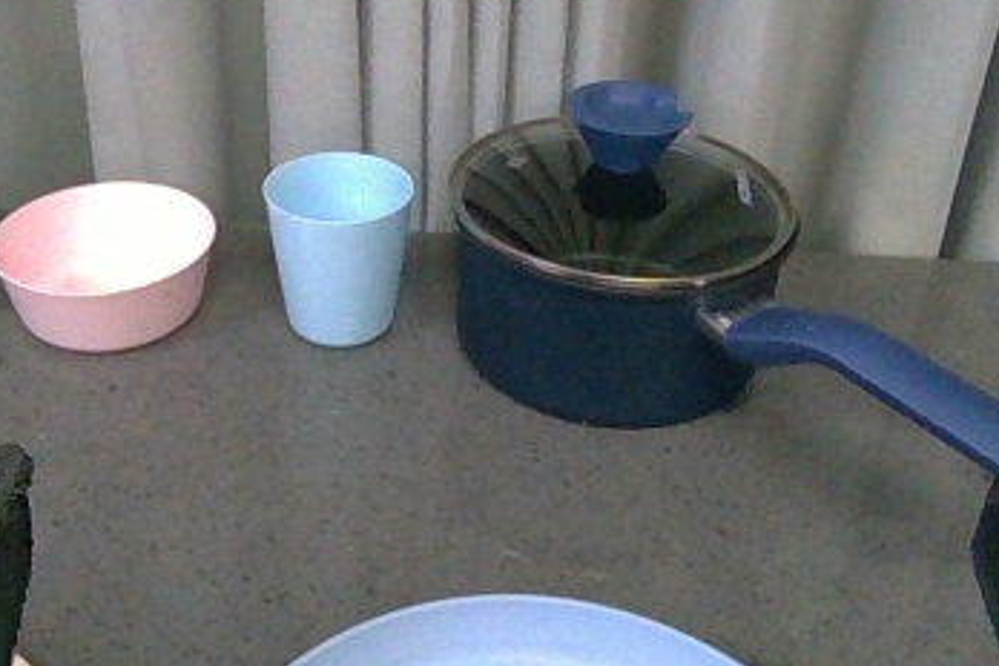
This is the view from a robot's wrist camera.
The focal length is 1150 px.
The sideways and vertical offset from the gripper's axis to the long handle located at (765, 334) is 14.3 cm to the right and 20.0 cm down.
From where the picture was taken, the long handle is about 47.6 cm away.
